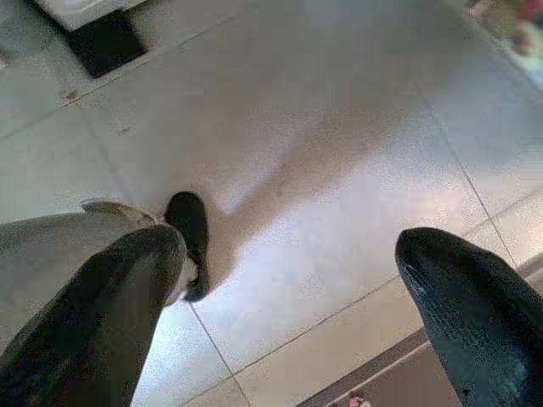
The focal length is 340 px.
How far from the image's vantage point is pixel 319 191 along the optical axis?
25.24 inches

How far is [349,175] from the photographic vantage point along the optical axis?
2.116 feet

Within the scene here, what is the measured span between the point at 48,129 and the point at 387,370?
2.546 ft

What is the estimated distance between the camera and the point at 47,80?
616mm

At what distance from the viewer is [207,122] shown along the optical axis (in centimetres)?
62.6

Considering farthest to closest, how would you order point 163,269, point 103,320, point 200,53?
point 200,53 → point 163,269 → point 103,320

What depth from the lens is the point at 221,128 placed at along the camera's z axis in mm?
628

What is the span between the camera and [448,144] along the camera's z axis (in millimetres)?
649

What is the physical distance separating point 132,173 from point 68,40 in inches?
9.97

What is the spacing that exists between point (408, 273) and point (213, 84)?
0.594 m

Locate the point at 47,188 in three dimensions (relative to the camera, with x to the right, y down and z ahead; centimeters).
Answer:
(-41.0, -1.7, 62.6)

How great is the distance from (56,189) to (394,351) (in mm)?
704

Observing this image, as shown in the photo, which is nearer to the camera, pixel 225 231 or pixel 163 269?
pixel 163 269

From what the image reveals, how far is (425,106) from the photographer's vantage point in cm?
64.8

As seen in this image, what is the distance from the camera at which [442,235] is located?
3.41 inches

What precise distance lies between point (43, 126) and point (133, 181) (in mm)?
190

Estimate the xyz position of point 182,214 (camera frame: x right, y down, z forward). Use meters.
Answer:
(-0.156, 0.028, 0.607)

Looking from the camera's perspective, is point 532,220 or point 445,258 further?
point 532,220

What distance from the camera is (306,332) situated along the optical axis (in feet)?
2.131

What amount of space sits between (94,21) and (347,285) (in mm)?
653

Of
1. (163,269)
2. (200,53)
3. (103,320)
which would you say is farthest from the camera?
(200,53)

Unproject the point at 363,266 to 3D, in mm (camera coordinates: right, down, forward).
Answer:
(177, 131, 649)

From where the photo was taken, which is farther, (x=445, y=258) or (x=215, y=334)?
(x=215, y=334)
